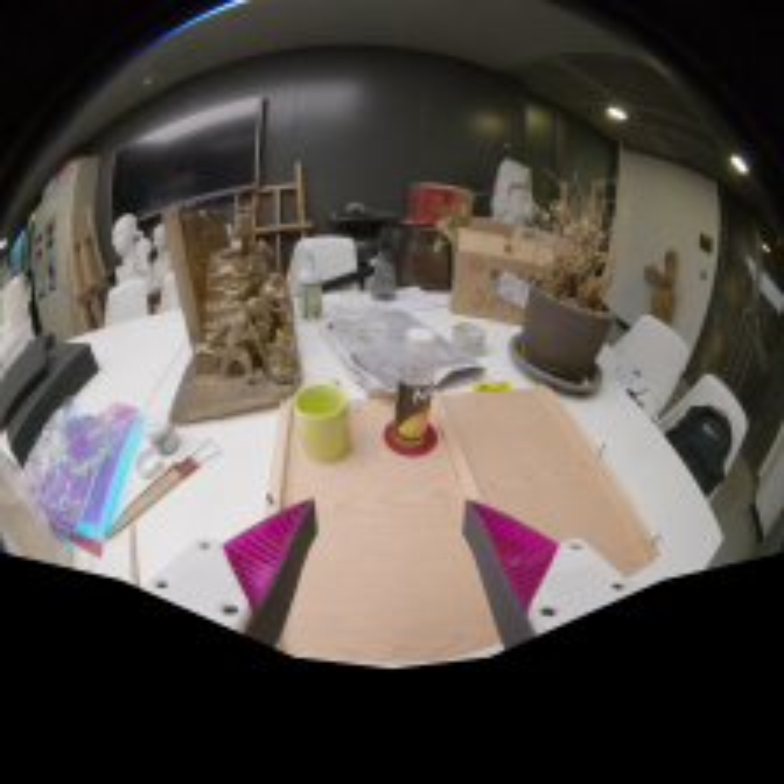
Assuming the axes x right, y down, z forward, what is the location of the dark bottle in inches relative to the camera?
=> (1.2, 1.6, 17.9)
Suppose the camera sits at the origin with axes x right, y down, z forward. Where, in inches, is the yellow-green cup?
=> (-3.7, 1.9, 15.9)
